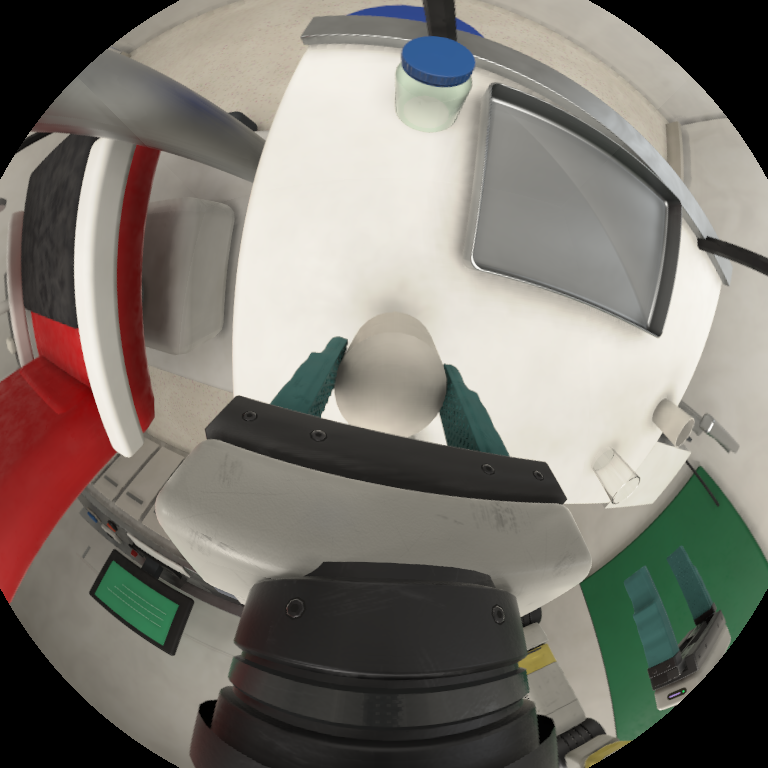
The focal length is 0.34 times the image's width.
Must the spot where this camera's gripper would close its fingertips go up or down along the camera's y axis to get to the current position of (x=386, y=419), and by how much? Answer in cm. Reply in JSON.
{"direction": "down", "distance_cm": 3.5}

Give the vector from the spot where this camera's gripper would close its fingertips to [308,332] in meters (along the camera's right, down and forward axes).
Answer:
(-0.091, -0.045, 0.097)

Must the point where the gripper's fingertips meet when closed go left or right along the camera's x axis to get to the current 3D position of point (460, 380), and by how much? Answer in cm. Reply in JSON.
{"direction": "right", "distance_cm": 4.2}

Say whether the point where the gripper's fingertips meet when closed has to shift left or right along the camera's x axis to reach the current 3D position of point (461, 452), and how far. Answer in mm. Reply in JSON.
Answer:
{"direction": "right", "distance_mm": 18}

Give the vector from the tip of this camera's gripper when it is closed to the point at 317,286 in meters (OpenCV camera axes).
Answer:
(-0.076, -0.090, 0.073)

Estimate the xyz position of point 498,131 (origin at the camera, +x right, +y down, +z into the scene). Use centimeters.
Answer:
(11.9, -26.3, 16.3)

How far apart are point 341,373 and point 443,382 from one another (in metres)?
0.06

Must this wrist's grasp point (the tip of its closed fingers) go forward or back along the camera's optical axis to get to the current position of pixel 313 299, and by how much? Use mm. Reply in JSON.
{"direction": "forward", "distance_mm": 79}

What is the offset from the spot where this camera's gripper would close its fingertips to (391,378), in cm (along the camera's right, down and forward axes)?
(-0.2, 1.0, -3.5)

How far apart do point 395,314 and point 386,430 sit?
3.30 inches

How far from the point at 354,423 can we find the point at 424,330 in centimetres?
8.0

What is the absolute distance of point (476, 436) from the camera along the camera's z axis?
10.7cm

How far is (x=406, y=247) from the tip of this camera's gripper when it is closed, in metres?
0.14

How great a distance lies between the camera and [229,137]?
9.81 inches

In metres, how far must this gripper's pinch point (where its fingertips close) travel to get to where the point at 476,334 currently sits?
0.14

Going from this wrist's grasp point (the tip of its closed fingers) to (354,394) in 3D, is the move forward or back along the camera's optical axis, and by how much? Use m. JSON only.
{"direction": "back", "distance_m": 0.029}

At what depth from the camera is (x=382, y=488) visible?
2.25 inches

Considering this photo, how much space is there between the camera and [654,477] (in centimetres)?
52.2

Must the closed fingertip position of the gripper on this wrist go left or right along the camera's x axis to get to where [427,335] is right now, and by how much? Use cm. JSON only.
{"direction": "right", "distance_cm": 2.3}

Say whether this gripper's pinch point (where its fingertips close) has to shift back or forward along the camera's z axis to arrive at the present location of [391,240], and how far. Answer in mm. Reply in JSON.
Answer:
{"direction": "forward", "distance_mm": 49}
